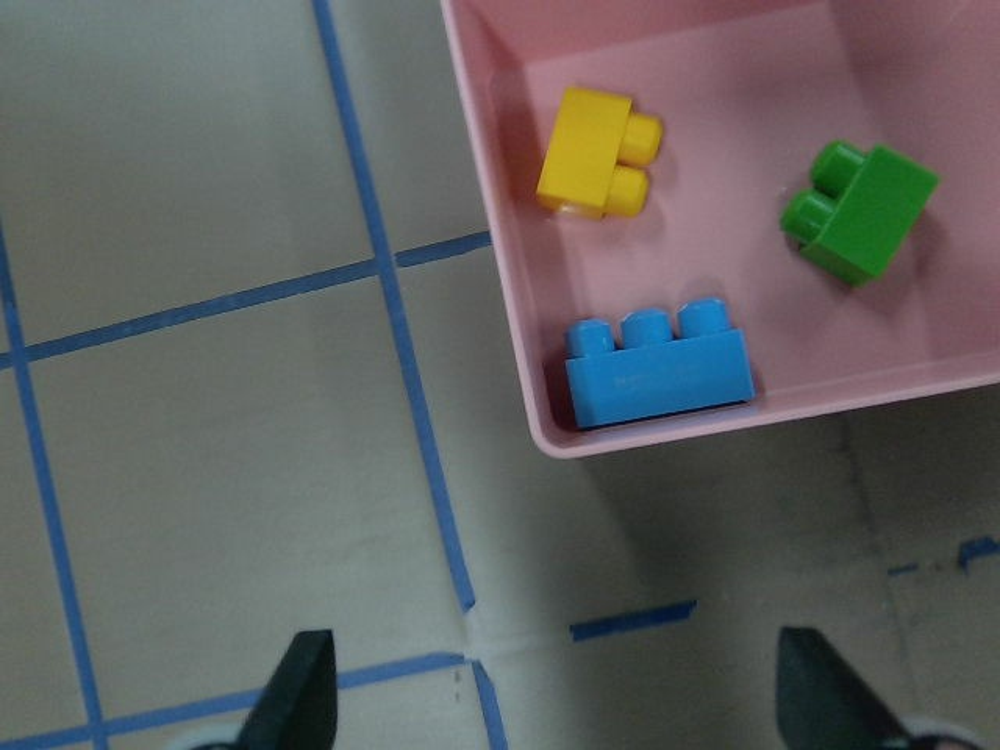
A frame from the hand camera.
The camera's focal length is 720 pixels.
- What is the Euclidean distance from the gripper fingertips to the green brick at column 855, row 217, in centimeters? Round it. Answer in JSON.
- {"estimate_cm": 31}
